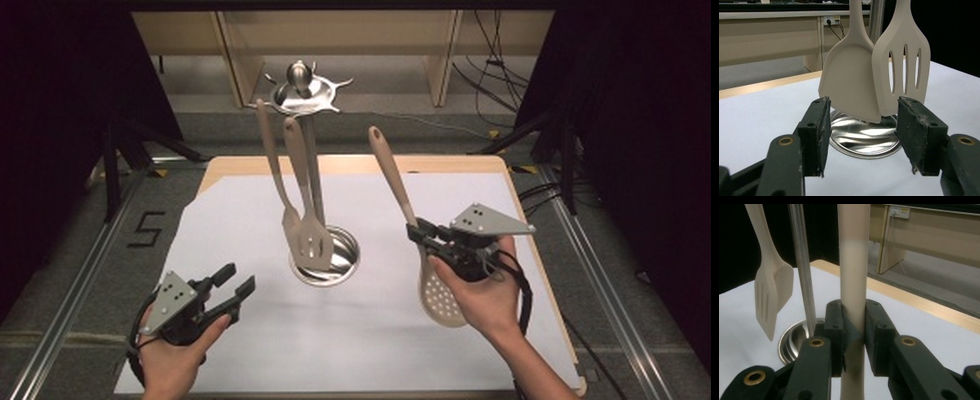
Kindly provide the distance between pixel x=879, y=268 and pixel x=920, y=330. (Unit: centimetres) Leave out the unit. 138.3
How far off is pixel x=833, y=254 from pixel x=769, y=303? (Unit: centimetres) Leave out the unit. 110.1
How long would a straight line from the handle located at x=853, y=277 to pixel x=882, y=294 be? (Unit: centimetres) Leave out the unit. 42.9
